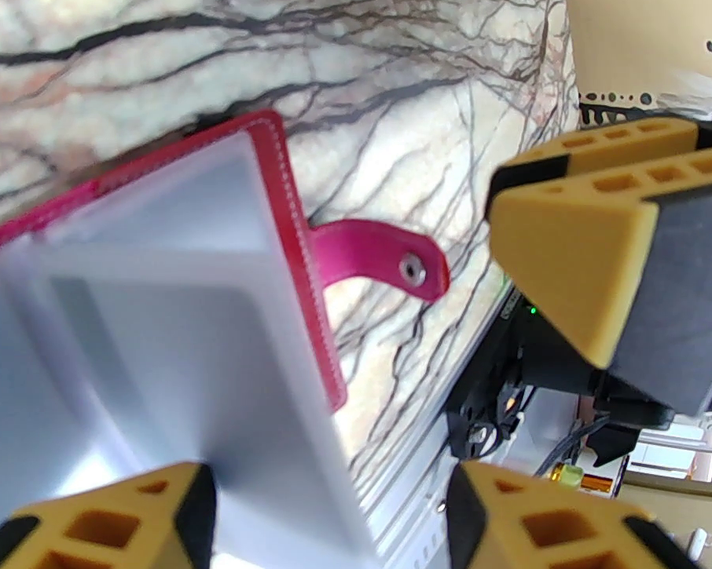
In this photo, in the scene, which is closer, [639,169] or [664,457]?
[639,169]

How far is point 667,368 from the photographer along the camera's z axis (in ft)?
0.318

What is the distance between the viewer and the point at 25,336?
0.282ft

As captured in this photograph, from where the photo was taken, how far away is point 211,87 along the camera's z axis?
0.123m

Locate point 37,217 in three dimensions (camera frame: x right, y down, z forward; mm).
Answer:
(-62, -12, 87)

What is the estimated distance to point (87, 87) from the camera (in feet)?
0.313

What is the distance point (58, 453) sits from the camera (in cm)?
9.4

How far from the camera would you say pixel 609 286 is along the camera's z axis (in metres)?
0.093

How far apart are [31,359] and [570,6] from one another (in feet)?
1.814

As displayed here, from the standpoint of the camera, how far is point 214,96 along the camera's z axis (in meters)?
0.124

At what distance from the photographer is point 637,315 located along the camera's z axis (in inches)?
3.67

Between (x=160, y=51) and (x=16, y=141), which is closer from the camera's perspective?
(x=16, y=141)

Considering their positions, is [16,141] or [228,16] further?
[228,16]

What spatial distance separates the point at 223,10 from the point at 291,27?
0.027 meters

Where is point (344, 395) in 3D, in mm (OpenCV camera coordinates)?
(-4, 39, 181)

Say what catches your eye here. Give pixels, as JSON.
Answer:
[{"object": "raised clear sleeve", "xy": [189, 327]}]

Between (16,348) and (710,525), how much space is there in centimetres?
341.6

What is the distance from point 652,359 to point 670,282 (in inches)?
0.74
